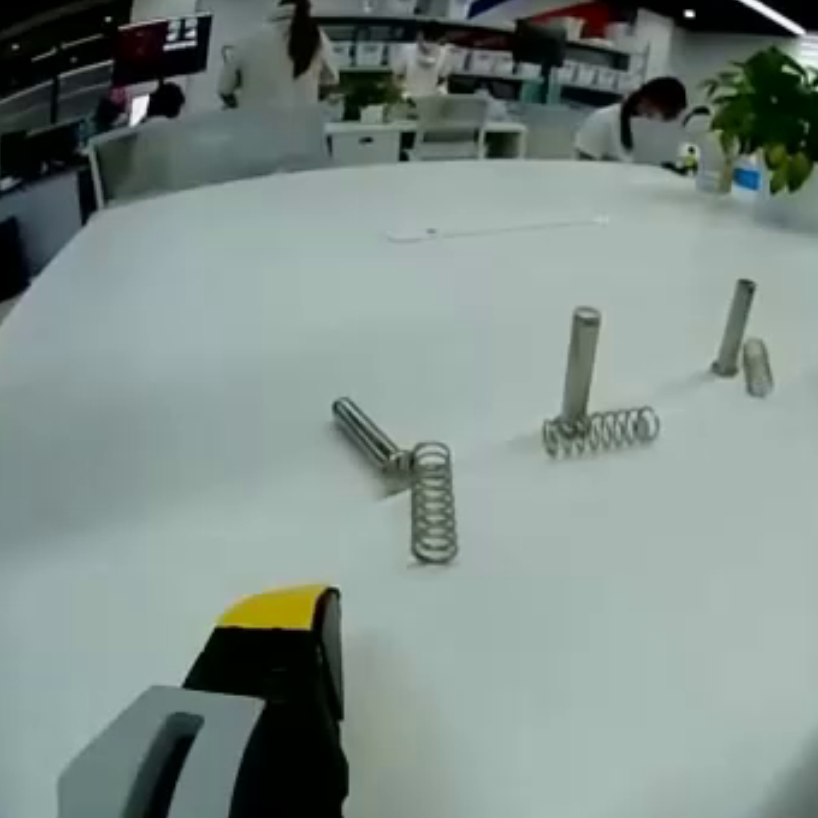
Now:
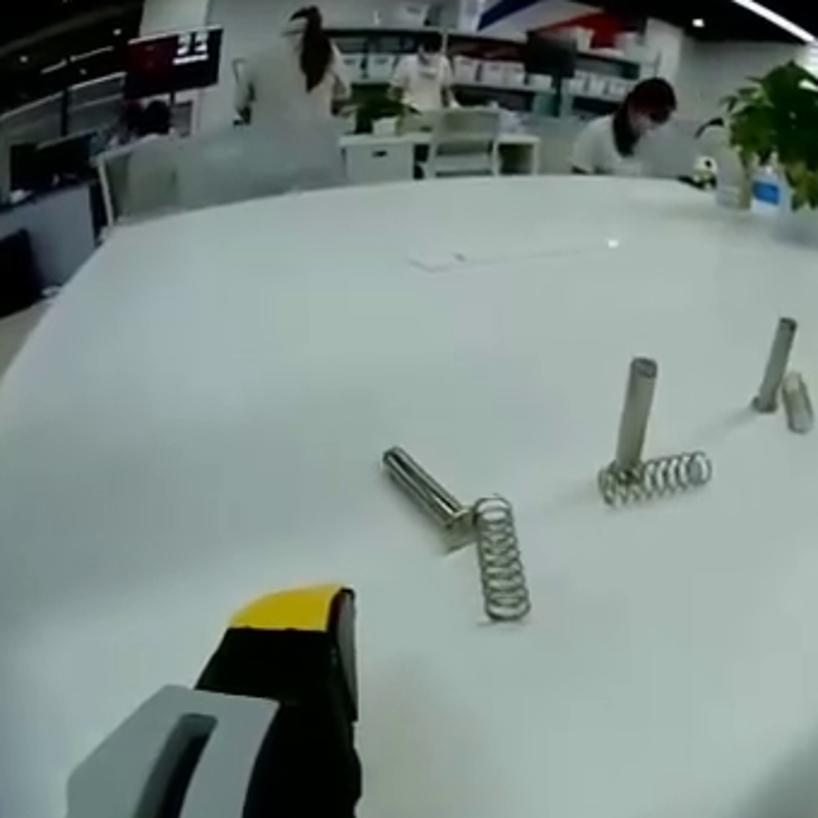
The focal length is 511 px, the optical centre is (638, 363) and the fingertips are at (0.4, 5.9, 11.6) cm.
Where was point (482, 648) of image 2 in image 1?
[411, 591]
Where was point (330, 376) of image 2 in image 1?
[294, 338]
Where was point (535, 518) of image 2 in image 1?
[473, 465]
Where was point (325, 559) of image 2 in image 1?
[270, 507]
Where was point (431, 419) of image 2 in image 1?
[385, 375]
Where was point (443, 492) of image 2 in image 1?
[385, 438]
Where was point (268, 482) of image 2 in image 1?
[223, 434]
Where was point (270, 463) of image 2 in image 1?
[227, 416]
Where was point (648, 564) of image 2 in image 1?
[586, 513]
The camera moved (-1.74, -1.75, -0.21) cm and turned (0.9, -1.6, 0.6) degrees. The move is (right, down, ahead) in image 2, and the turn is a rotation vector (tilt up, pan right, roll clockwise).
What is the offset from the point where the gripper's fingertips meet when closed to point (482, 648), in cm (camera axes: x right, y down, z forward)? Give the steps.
Match in image 1: (411, 591)
Lens distortion: too large to triangulate
Depth by eye ≈ 14.2 cm
Right of the camera ≈ -5.1 cm
Down from the camera ≈ 9.3 cm
Offset = (right, down, depth) − fingertips = (-5.1, 9.3, 14.2) − (0.4, 5.9, 11.6) = (-5.5, 3.4, 2.6) cm
Between the fingers? no
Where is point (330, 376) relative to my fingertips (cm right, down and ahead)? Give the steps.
Match in image 1: (294, 338)
Lens distortion: too large to triangulate
Depth by eye ≈ 27.0 cm
Right of the camera ≈ -18.7 cm
Down from the camera ≈ 0.8 cm
Offset = (right, down, depth) − fingertips = (-18.7, 0.8, 27.0) − (0.4, 5.9, 11.6) = (-19.1, -5.1, 15.4) cm
Between the fingers? no
